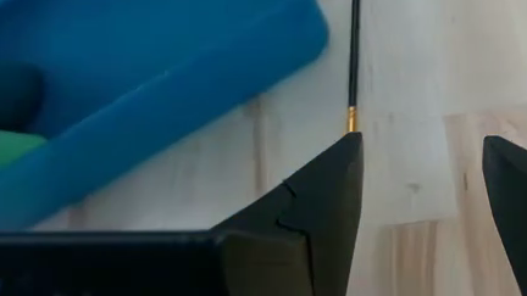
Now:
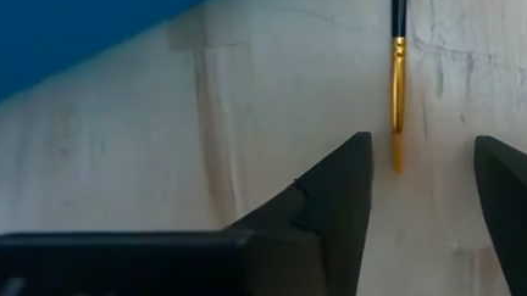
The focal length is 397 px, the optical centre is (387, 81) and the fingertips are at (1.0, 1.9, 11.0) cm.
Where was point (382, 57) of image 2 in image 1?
[344, 117]
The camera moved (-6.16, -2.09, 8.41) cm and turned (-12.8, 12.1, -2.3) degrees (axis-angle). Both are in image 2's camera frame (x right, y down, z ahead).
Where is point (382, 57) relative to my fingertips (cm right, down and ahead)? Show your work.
Same point in image 1: (344, 117)
Lens distortion: small
With the camera's turn undone = (344, 117) rotated by (12.8, -12.1, 2.3) degrees = (255, 24)
Shift in x = 255 − 382 = -127 px
Pixels from centre = 255 − 387 = -132 px
Depth = (focal length × move right − pixels from centre × move ahead) / shift = (397 × (-6.16) − (-132) × 8.41) / (-127) = (-2445.52 − (-1110.12)) / (-127) = -1335.4 / (-127) = 10.5 cm
Right of the camera = (x − centre x) × depth / focal length = (382 − 387) × 10.5 / 397 = -0.1 cm
Down from the camera = (y − centre y) × depth / focal length = (57 − 81) × 10.5 / 397 = -0.6 cm
From the fingertips = (right, down, depth) − fingertips = (-0.1, -0.6, 10.5) − (1.0, 1.9, 11.0) = (-1.1, -2.5, -0.5) cm
Would closing now pinch that exact spot? no
